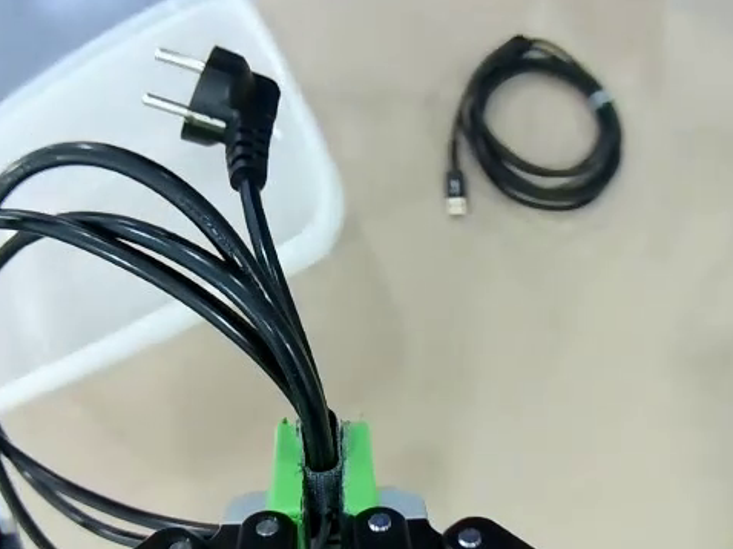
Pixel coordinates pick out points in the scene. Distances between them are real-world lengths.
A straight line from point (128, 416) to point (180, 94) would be 27.5 centimetres long.
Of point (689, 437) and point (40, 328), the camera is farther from point (40, 328).
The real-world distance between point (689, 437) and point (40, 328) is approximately 55.0 centimetres.
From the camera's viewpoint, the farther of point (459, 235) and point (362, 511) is point (459, 235).
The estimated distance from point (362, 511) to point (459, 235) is 32.6 centimetres.
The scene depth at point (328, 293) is 41.9 centimetres.
